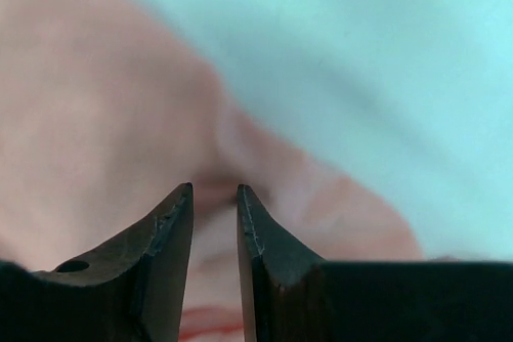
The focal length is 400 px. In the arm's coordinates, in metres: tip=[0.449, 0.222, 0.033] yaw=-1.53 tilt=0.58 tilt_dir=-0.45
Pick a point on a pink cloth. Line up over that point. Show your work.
Pink cloth: pixel (52, 111)
Spot straight below the gripper: (210, 187)
Offset right in the picture: about -0.052 m
Offset up in the picture: about 0.034 m
Picture right, in the arm's axes = (cos(yaw), sin(yaw)) = (cos(-1.53), sin(-1.53)) = (0.041, -0.999)
Picture up, in the arm's axes = (-sin(yaw), cos(yaw)) = (0.999, 0.041)
Move = offset right * picture right + offset up * picture up = -0.052 * (0.041, -0.999) + 0.034 * (0.999, 0.041) = (0.032, 0.053) m
Goal = tip + move = (0.449, 0.222) + (0.032, 0.053) = (0.481, 0.275) m
Length of the move = sqrt(0.032^2 + 0.053^2) = 0.062 m
Lined up before the move (within 0.02 m)? 0.062 >= 0.02, so no
